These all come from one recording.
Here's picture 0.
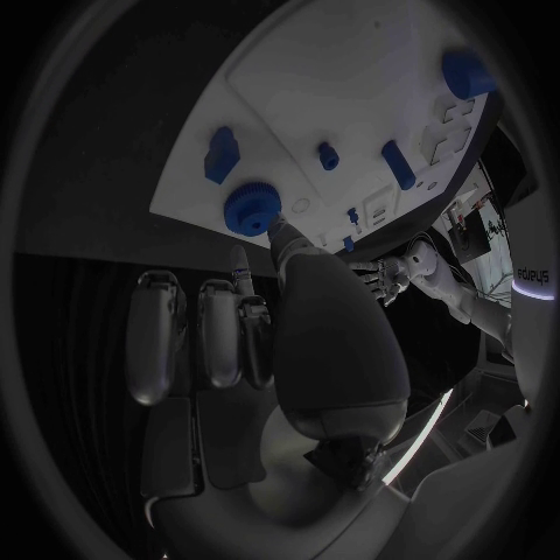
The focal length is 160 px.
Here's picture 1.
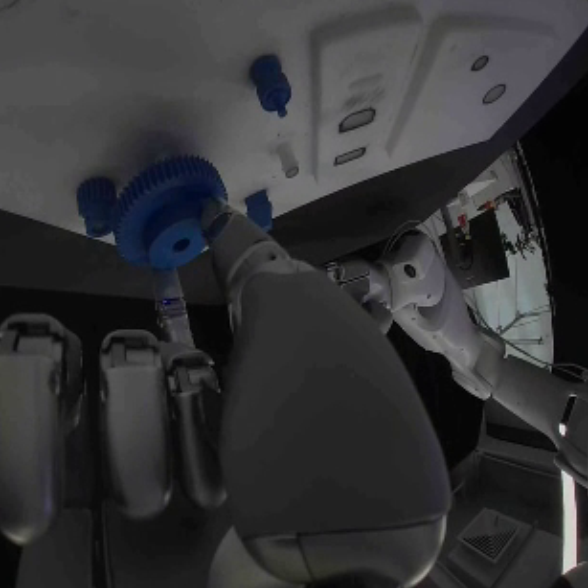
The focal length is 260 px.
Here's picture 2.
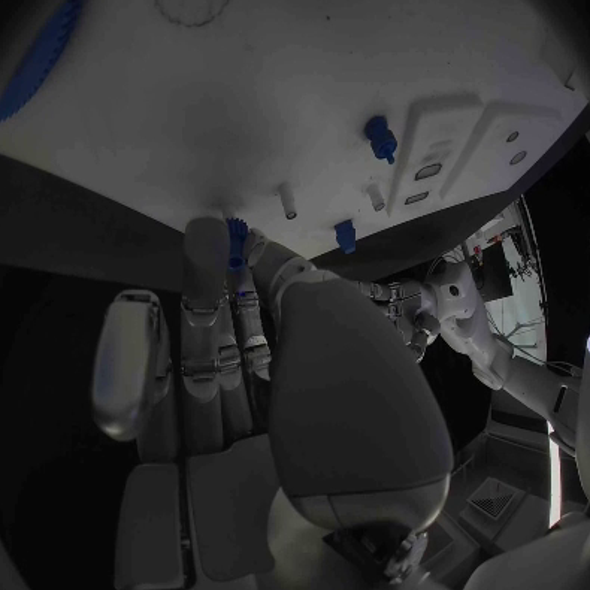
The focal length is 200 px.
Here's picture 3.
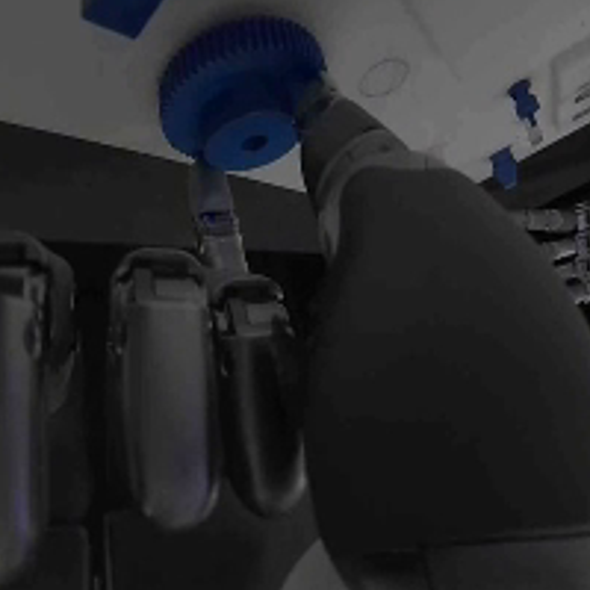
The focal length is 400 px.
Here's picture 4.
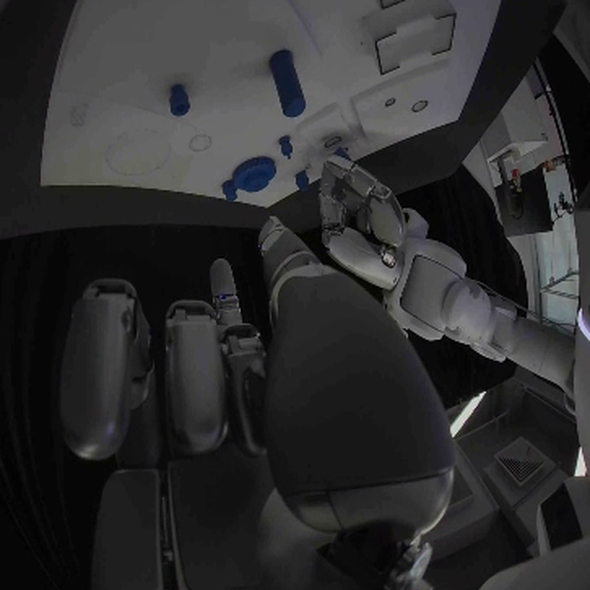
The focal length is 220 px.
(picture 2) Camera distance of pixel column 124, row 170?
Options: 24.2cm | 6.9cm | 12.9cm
6.9cm
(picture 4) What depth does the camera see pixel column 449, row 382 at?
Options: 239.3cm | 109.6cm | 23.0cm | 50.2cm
109.6cm
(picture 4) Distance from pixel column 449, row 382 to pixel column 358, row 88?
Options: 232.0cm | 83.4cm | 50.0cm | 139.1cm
139.1cm
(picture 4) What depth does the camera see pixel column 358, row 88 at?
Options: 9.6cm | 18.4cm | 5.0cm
18.4cm
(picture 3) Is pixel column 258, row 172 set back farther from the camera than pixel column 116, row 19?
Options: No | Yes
Yes
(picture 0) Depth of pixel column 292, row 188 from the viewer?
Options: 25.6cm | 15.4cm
15.4cm
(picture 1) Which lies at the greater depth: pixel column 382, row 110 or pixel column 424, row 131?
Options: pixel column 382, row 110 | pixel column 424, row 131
pixel column 424, row 131
